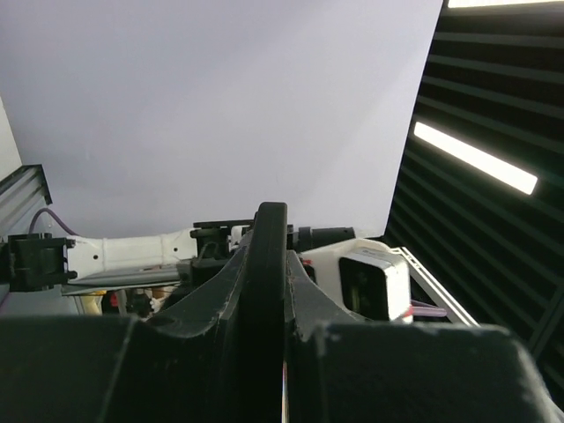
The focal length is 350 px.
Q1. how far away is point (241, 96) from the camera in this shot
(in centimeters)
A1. ~77.7 cm.

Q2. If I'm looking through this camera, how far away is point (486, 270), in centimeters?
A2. ~234.8 cm.

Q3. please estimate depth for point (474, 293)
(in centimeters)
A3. ~247.6 cm.

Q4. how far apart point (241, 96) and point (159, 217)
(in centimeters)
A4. ~36.3 cm.

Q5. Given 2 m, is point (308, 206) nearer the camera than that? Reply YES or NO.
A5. YES.

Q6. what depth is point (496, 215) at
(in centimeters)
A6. ~222.2 cm.

